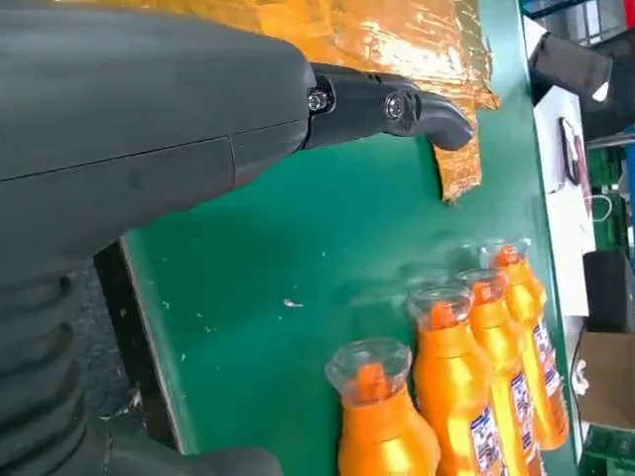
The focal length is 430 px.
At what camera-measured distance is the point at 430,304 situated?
1.292ft

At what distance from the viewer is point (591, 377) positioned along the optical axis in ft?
3.084

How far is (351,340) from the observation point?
357 mm

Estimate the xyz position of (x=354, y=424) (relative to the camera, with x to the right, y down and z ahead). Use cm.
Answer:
(2.7, 13.5, 30.4)

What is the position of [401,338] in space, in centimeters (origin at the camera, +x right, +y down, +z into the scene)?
(8.3, 9.9, 41.0)

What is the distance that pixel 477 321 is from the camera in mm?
456

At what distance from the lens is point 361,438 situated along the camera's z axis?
0.990ft

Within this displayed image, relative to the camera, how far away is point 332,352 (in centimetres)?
34.0

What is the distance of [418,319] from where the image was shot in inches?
15.86

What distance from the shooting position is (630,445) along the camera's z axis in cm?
269.0

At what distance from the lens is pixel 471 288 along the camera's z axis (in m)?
0.464
